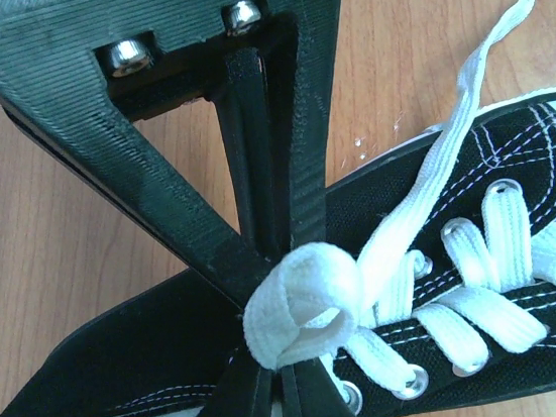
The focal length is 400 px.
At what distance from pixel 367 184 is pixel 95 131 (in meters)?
0.092

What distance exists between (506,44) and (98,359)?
0.197 m

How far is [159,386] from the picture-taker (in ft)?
0.414

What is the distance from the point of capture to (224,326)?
0.429 ft

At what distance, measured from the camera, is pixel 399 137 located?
16.3cm

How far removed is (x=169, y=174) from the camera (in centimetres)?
6.9

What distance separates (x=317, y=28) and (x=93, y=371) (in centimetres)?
12.4

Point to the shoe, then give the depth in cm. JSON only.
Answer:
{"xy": [117, 369], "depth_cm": 12.9}

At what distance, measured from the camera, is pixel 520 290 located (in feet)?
0.315

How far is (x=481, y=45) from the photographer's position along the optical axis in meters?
0.161

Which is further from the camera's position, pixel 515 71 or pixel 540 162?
pixel 515 71

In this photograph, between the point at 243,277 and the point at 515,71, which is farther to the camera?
the point at 515,71

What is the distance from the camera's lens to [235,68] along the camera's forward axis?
0.310 feet

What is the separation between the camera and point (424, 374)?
9.5 centimetres

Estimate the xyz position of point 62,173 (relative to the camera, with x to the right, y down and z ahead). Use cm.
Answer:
(-11.0, -1.8, 19.9)

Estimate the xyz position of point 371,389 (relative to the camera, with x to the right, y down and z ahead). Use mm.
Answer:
(23, 44, 96)

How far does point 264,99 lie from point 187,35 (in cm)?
2.9

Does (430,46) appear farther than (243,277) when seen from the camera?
Yes
